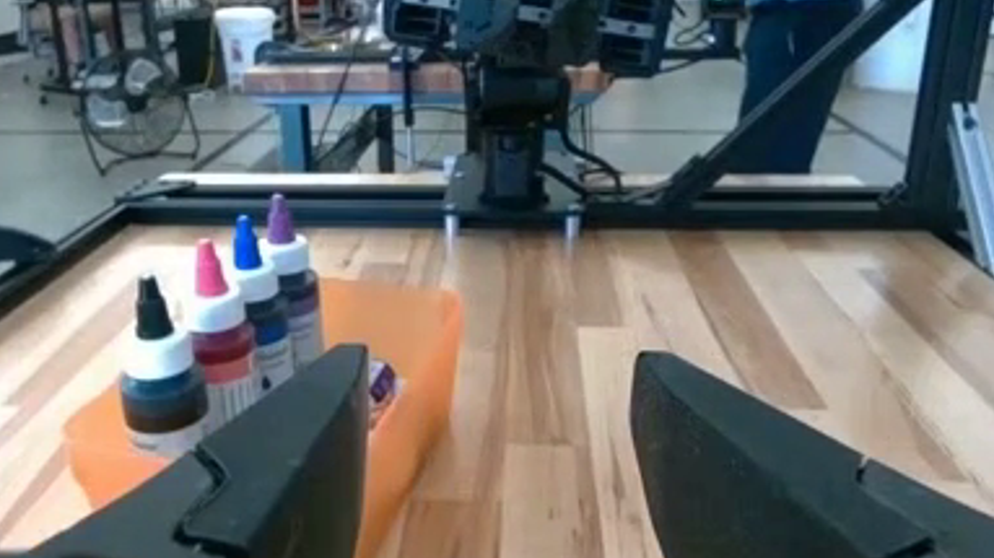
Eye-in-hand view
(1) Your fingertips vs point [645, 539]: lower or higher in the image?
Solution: The fingertips are higher in the image.
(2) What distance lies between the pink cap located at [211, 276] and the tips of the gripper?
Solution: Close to 291 mm.
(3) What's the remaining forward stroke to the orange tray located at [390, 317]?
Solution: The orange tray located at [390, 317]: 333 mm.
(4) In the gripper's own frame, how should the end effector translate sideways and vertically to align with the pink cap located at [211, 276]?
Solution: The alignment correction needed for the pink cap located at [211, 276] in the tool frame is 114 mm to the left and 86 mm down.
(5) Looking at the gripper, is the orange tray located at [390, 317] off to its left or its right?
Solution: Left, judging by the image.
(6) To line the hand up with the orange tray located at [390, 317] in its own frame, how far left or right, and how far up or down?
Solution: Go 39 mm to the left and 143 mm down.
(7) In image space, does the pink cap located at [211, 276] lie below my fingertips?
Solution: No.
